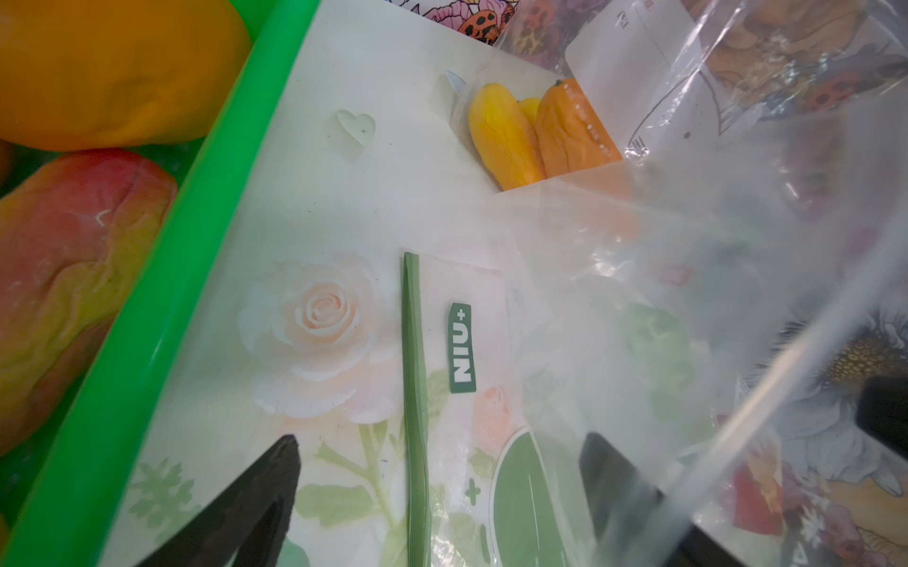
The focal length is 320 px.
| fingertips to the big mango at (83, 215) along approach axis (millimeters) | 61 |
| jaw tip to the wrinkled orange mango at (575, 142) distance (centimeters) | 26.5 |
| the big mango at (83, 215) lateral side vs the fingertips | left |
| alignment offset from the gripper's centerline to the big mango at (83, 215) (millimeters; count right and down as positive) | [-145, -50] |
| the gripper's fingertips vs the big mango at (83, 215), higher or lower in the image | lower |
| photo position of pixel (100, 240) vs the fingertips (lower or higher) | higher |
